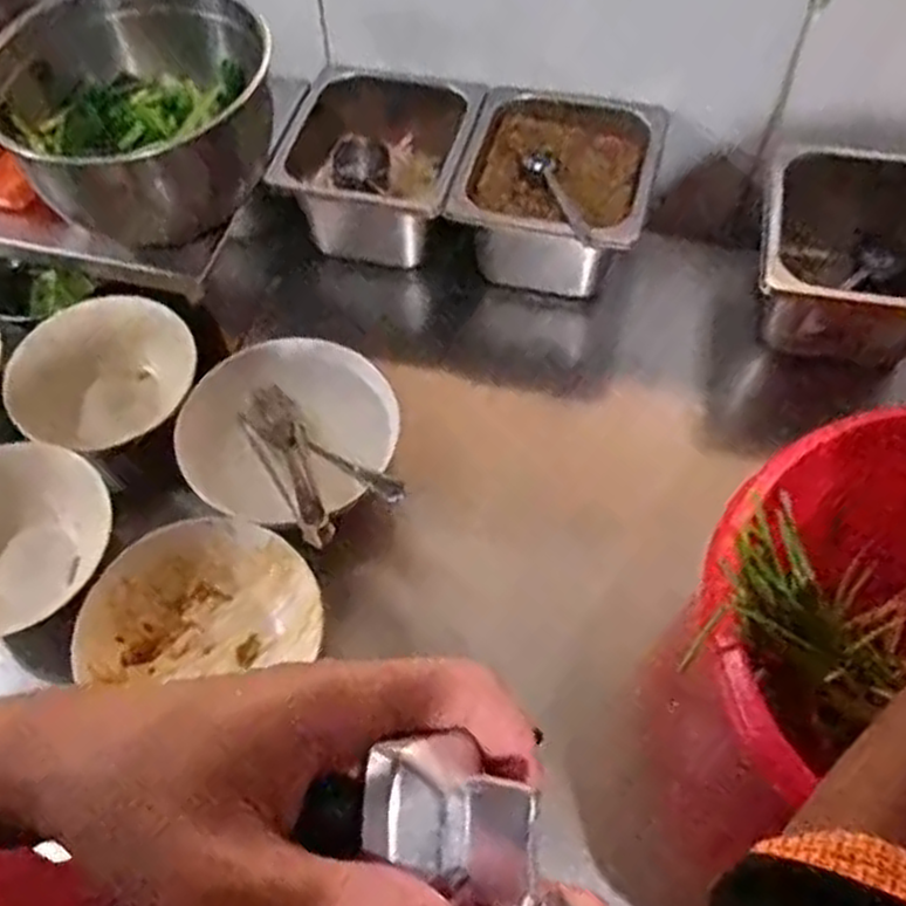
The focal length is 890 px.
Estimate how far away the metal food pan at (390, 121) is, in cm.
83.8
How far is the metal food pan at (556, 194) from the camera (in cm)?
78.7
